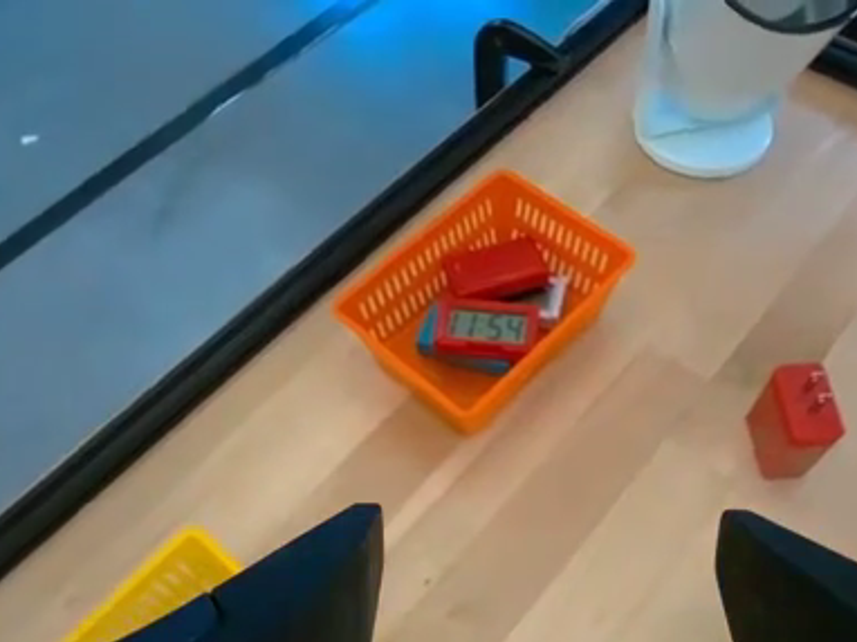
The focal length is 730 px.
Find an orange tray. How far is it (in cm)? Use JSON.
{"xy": [505, 212], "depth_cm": 48.9}
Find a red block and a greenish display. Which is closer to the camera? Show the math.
Red block: pixel (795, 418), depth ≈ 38.4 cm
Greenish display: pixel (490, 326), depth ≈ 44.4 cm
Compare the depths: 38.4 < 44.4
Closer to the camera: red block
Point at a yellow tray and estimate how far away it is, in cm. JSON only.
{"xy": [191, 564], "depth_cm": 36.6}
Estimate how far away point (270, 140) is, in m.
1.826
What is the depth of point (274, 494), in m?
0.429
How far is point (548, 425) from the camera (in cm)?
44.7
